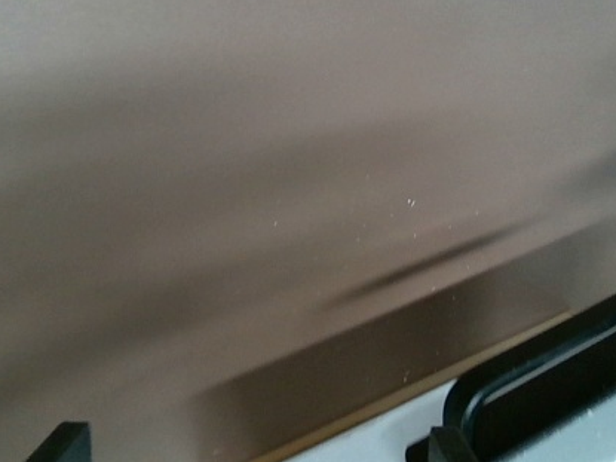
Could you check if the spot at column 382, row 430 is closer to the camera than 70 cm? yes
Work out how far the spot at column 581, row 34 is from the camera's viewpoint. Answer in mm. Depth: 433 mm.
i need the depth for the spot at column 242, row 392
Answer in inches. Its depth is about 14.8 in.
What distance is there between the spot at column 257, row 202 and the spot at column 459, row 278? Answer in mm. Close to 186 mm.
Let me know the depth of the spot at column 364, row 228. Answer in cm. About 38.5 cm from the camera.
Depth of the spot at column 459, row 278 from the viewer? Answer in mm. Approximately 443 mm.
